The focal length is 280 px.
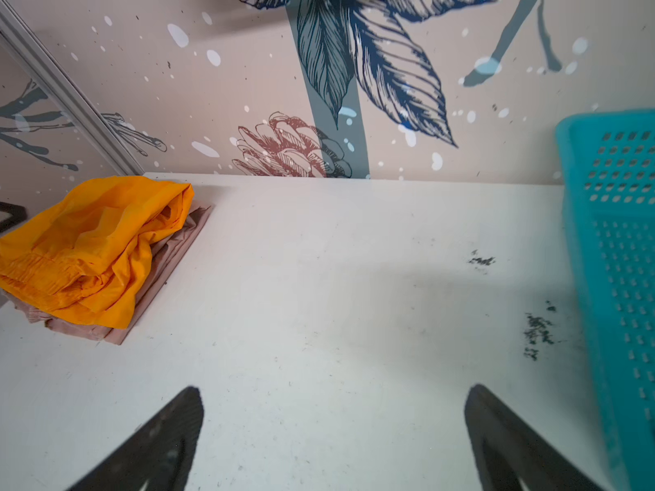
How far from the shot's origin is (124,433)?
31.5cm

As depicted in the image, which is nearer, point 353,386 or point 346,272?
point 353,386

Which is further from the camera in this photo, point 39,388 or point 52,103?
point 52,103

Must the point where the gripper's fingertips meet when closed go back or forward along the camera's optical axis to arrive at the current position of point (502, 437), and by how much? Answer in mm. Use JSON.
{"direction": "back", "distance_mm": 21}

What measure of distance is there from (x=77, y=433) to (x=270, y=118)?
48.4 centimetres

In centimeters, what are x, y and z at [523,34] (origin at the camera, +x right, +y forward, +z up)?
(21.8, 29.5, 21.9)

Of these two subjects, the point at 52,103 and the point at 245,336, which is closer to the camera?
the point at 245,336

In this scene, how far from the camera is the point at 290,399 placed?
292 millimetres

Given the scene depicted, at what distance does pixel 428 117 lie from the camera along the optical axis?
0.39m

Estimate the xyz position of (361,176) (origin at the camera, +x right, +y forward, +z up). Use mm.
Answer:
(63, 505, 119)

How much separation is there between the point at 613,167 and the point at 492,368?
0.826 feet

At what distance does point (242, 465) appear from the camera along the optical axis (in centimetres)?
26.7

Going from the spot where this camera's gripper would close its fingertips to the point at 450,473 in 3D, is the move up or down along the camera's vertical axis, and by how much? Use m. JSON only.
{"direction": "down", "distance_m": 0.125}

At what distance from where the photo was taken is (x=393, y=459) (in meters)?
0.24

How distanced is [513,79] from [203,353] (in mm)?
496

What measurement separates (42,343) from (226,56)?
0.51m

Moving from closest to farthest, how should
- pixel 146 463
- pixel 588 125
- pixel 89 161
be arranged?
1. pixel 146 463
2. pixel 588 125
3. pixel 89 161

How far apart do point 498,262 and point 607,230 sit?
12.4cm

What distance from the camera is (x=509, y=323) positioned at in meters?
0.28

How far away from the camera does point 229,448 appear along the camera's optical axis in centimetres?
27.8

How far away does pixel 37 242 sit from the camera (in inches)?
18.99

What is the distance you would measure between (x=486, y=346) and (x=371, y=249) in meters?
0.17

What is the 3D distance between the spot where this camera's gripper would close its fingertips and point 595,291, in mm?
200

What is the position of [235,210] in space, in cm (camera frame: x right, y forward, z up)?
(-17.1, 51.9, 6.1)

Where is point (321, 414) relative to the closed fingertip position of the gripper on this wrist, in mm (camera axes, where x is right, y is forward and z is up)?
(-7, 181, -108)

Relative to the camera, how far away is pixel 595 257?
0.19 metres

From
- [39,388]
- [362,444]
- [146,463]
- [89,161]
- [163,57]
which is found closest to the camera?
[146,463]
